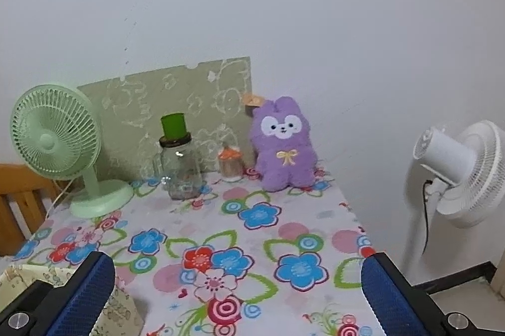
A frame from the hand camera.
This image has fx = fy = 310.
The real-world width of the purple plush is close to 125 mm.
